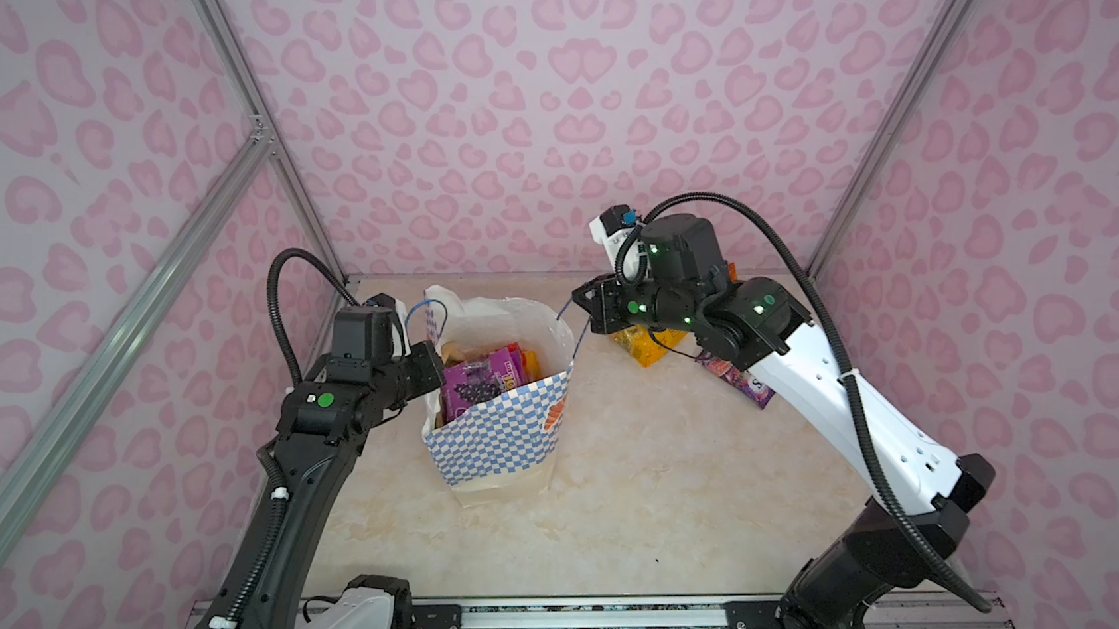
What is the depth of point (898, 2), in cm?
81.4
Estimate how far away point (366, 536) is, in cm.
84.2
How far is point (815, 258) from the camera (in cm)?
122.4
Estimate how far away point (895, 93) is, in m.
0.93
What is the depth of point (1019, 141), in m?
0.74
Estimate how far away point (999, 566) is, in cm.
78.7
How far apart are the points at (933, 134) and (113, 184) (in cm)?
128.6
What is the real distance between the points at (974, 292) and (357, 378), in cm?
96.0
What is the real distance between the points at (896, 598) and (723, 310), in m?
0.67
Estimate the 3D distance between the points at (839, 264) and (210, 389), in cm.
132.4
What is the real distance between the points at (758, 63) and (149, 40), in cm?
95.9
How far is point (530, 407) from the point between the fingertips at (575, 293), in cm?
17.6
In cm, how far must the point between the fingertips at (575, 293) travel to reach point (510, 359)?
18.1
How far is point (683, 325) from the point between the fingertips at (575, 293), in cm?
19.2
